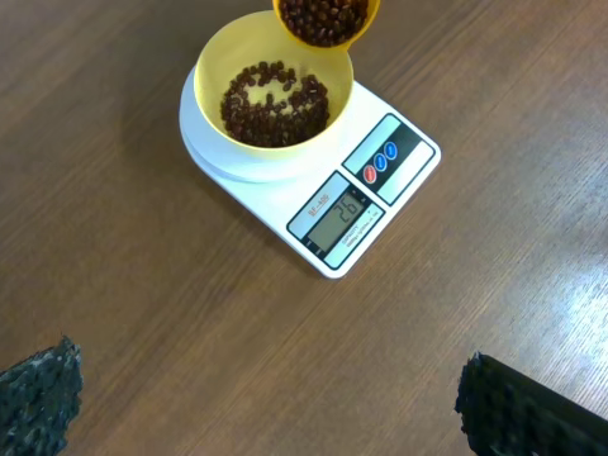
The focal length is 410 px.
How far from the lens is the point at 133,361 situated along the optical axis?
33.1cm

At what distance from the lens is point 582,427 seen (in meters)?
0.066

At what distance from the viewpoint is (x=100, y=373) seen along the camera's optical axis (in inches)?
12.90

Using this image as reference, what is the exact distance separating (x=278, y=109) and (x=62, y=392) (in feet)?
0.969

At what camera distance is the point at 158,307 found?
1.125 feet

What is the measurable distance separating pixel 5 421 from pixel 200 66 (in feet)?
0.946

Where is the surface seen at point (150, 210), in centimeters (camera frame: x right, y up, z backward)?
(-14.0, 1.6, -36.6)

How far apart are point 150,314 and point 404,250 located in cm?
22.5

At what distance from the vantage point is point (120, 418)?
319mm

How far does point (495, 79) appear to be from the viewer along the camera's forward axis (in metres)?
0.407

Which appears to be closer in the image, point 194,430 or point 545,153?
point 194,430

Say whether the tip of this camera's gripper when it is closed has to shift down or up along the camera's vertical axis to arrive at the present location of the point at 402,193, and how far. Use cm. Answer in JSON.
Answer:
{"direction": "up", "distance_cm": 6.4}

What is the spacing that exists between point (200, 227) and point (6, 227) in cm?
18.1

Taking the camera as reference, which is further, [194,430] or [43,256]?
[43,256]

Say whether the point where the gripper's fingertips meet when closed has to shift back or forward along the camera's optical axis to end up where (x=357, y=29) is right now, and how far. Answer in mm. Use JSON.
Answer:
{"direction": "forward", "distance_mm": 162}

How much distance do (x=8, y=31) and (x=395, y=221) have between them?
44.9 centimetres

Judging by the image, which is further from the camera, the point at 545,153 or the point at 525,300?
the point at 545,153

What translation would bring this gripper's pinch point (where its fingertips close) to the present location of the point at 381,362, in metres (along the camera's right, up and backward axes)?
(0.070, -0.075, -0.241)

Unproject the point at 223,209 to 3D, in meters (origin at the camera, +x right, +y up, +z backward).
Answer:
(-0.073, 0.017, -0.367)

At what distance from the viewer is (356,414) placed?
0.325 m

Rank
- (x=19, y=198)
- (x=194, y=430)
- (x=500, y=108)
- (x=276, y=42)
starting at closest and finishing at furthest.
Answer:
(x=194, y=430), (x=276, y=42), (x=19, y=198), (x=500, y=108)

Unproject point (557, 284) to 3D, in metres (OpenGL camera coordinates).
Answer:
(0.212, -0.047, -0.356)

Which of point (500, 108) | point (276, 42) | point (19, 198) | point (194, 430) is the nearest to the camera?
point (194, 430)

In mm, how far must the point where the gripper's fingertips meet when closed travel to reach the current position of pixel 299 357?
251

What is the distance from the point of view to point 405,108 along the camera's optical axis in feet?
1.303

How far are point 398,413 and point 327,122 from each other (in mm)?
239

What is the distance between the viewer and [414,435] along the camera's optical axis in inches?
12.70
